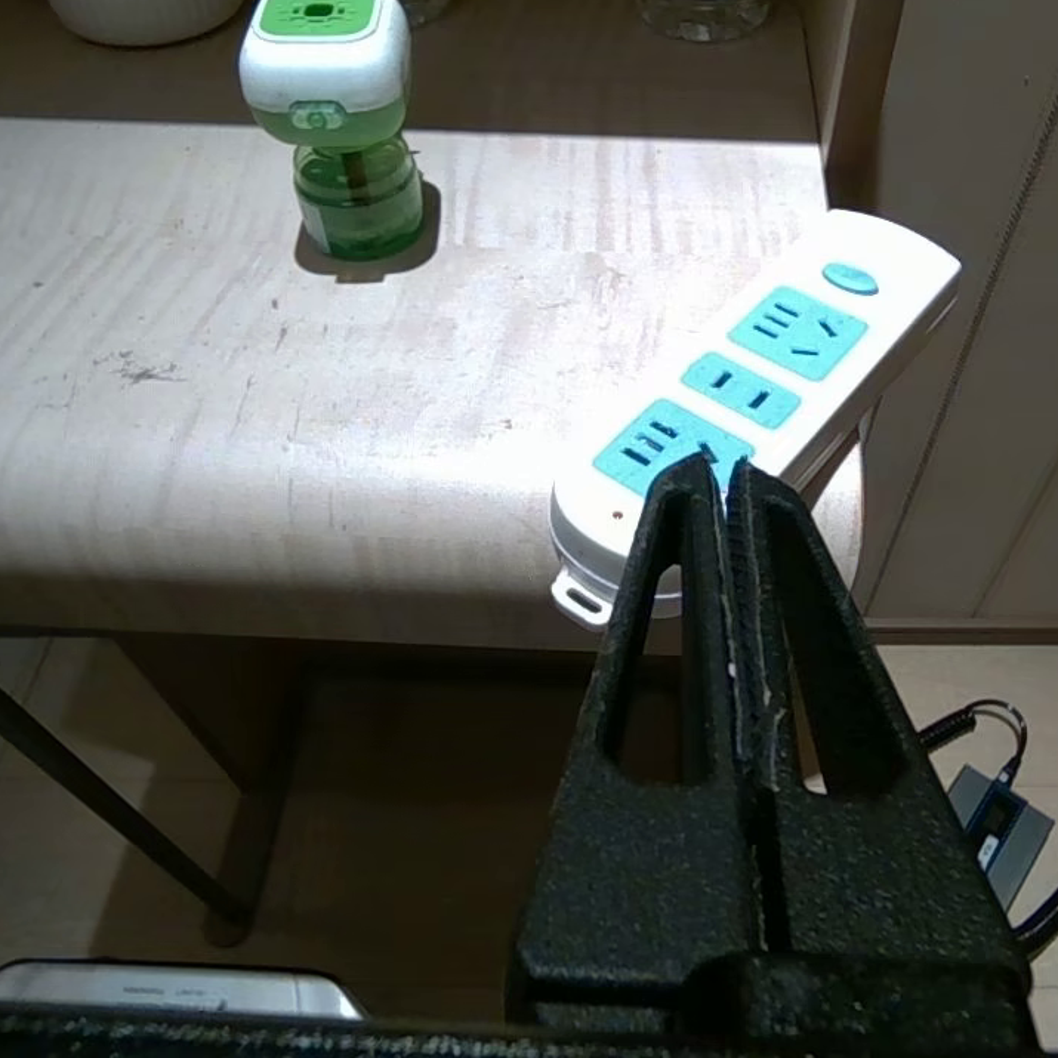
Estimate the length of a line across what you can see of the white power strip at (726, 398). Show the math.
Real span ≈ 5.5 cm
Edge pixels: (681, 346), (802, 485)
Span in the image = √((802 - 681)² + (485 - 346)²) = 184 px
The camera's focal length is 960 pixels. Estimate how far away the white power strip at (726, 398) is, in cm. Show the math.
Distance = focal length · real span / span in the image = 960 · 5.5 / 184 = 28.7 cm
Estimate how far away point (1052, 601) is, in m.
1.07
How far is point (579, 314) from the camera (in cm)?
33.8
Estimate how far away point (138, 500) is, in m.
0.30
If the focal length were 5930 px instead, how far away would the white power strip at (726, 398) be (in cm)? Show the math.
Distance = focal length · real span / span in the image = 5930 · 5.5 / 184 = 177.3 cm
